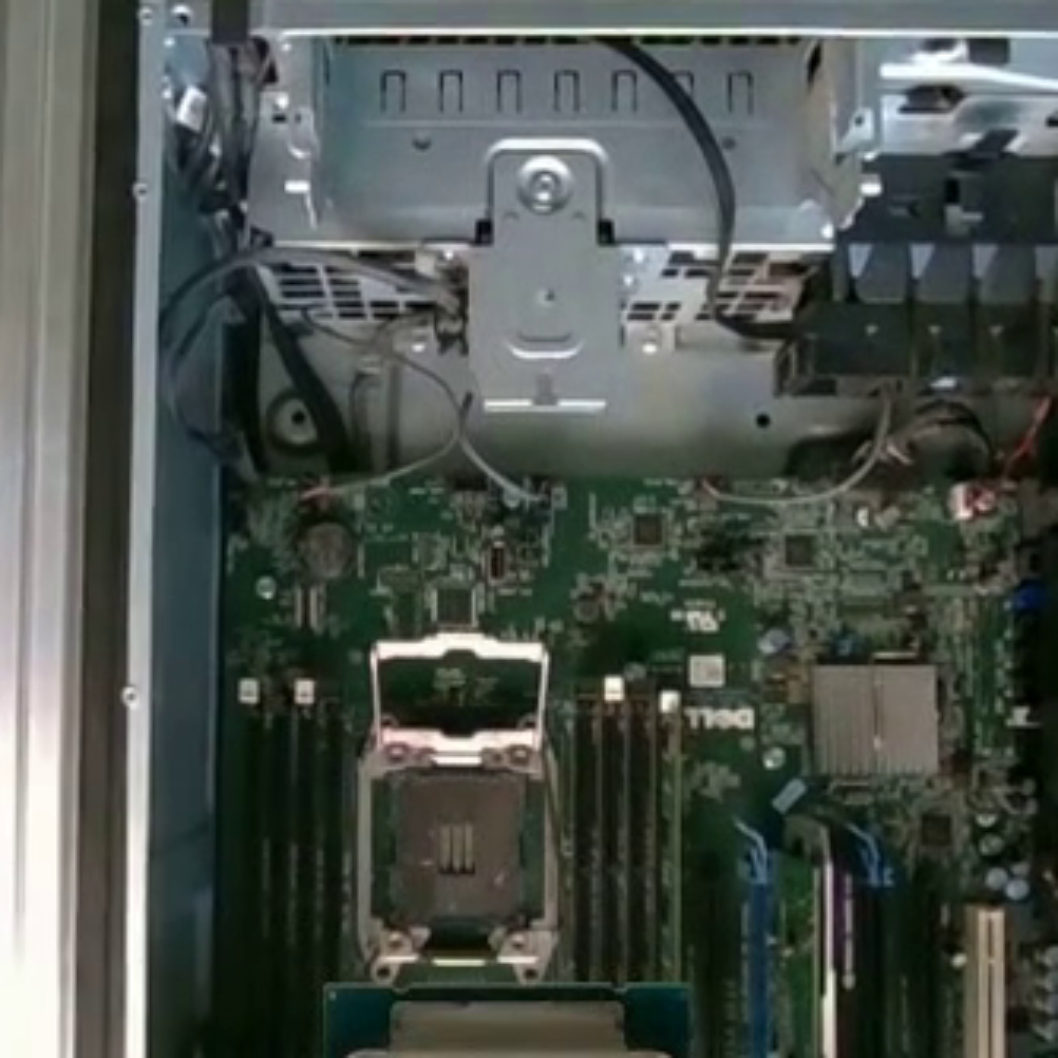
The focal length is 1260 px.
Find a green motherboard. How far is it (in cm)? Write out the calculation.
Pixel: (771, 815)
Opposite edges: (220, 840), (1025, 857)
Span in the image = sqrt((1025 - 220)^2 + (857 - 840)^2) = 805 px
Real span ≈ 30.5 cm
Depth = focal length * real span / span in the image = 1260 * 30.5 / 805 = 47.7 cm
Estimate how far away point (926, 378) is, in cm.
41.4
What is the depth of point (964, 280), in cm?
40.8
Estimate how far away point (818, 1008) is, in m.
0.46
